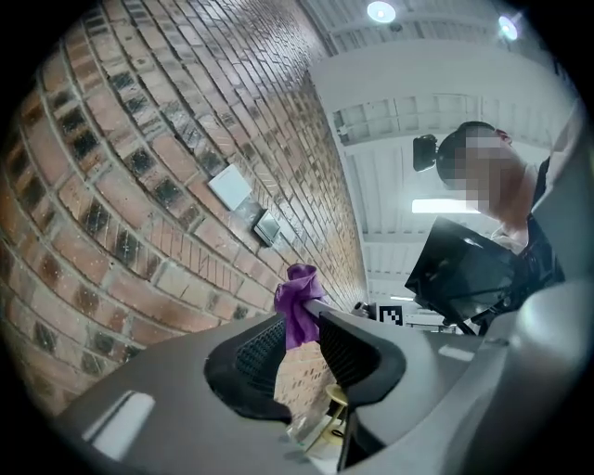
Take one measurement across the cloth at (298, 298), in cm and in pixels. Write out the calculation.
Real span ≈ 14.5 cm
Edges: (289, 267), (312, 341)
Span in pixels = √((312 − 289)² + (341 − 267)²) = 77 px
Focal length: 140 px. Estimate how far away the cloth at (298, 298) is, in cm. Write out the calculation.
Distance from the camera = focal length × real span ÷ span in pixels = 140 × 14.5 ÷ 77 = 26.4 cm
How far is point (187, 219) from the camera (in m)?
0.242
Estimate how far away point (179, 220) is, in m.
0.227
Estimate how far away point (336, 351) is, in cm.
8.0
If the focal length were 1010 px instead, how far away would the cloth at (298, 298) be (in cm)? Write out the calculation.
Distance from the camera = focal length × real span ÷ span in pixels = 1010 × 14.5 ÷ 77 = 190.2 cm
